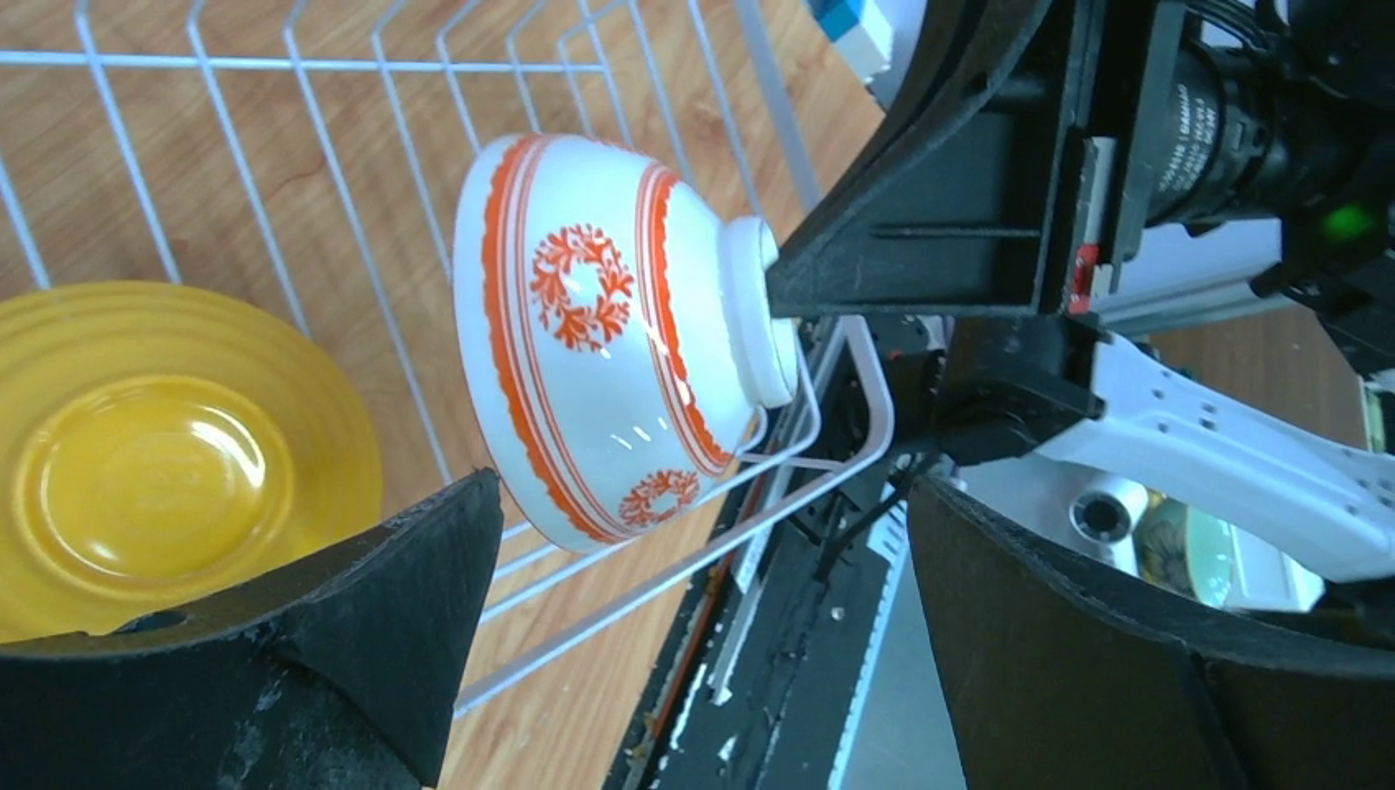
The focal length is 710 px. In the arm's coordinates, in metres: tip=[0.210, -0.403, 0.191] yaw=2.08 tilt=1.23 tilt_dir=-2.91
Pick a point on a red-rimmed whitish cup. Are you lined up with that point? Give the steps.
Red-rimmed whitish cup: at (627, 353)
Going straight down, the gripper lands at: (660, 491)
Error right in the picture ≈ -0.017 m
Error up in the picture ≈ 0.028 m
Picture right, in the arm's axes = (cos(yaw), sin(yaw)) = (cos(2.08), sin(2.08)) = (-0.487, 0.873)
Picture up, in the arm's axes = (-sin(yaw), cos(yaw)) = (-0.873, -0.487)
Move = error right × picture right + error up × picture up = -0.017 × (-0.487, 0.873) + 0.028 × (-0.873, -0.487) = (-0.016, -0.028) m
Target = tip + move = (0.210, -0.403) + (-0.016, -0.028) = (0.194, -0.431) m
Distance to move = √((-0.016)² + (-0.028)²) = 0.032 m
Lined up (within 0.02 m)? 0.032 ≥ 0.02, so no
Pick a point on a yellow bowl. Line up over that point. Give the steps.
Yellow bowl: at (191, 469)
Going straight down, the gripper lands at: (660, 491)
Error right in the picture ≈ -0.083 m
Error up in the picture ≈ 0.006 m
Picture right, in the arm's axes = (cos(yaw), sin(yaw)) = (cos(2.08), sin(2.08)) = (-0.487, 0.873)
Picture up, in the arm's axes = (-sin(yaw), cos(yaw)) = (-0.873, -0.487)
Move = error right × picture right + error up × picture up = -0.083 × (-0.487, 0.873) + 0.006 × (-0.873, -0.487) = (0.035, -0.075) m
Target = tip + move = (0.210, -0.403) + (0.035, -0.075) = (0.245, -0.478) m
Distance to move = √(0.035² + (-0.075)²) = 0.083 m
Already lined up (within 0.02 m)? 0.083 ≥ 0.02, so no
